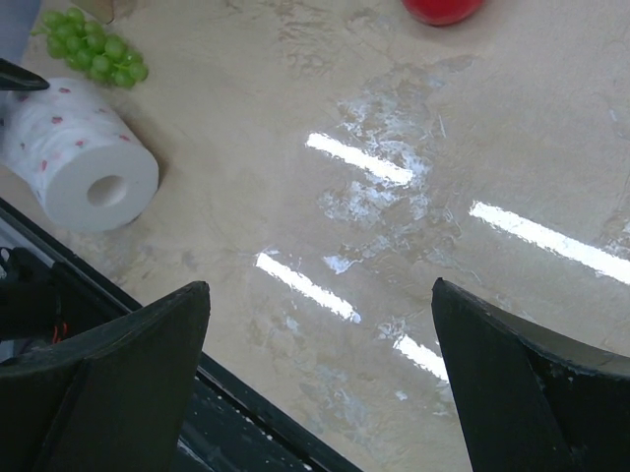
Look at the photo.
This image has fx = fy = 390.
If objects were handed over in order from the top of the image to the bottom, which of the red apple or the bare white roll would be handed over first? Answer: the red apple
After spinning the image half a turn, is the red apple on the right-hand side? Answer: no
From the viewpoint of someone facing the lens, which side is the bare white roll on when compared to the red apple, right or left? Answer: right
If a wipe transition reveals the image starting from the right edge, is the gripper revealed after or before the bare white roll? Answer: before
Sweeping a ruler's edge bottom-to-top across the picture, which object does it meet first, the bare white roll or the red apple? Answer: the bare white roll
